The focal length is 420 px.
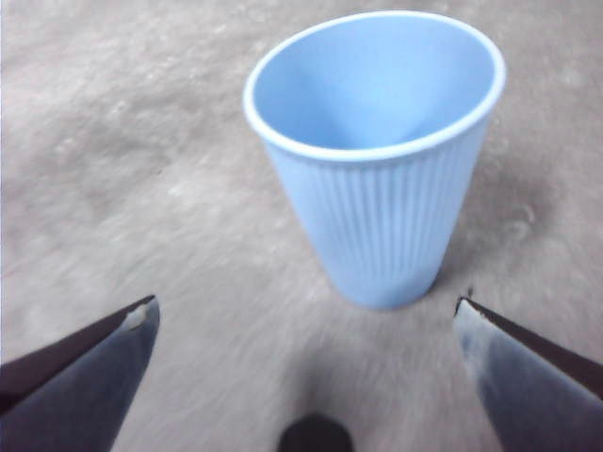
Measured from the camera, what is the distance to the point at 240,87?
0.354 m

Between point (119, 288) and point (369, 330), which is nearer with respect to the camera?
point (369, 330)

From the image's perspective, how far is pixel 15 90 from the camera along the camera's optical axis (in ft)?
1.387

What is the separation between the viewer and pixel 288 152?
128mm

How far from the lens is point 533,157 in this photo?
0.812ft

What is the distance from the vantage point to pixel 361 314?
0.660 ft

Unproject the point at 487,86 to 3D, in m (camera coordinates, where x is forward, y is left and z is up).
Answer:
(0.129, -0.054, 0.042)

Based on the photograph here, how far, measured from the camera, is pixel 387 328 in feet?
0.639

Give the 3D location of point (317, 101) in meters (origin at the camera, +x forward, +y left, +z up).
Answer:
(0.176, -0.003, 0.051)

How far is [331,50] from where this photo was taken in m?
0.166

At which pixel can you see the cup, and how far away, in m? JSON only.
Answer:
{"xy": [377, 160], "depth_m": 0.117}

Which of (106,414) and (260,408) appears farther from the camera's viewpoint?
(260,408)

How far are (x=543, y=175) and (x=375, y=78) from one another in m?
0.126

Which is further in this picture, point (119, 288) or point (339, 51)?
point (119, 288)

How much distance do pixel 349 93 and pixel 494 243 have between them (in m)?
0.106

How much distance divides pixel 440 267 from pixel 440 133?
4.27 inches

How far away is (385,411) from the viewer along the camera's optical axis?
6.74 inches

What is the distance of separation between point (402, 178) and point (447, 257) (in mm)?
104
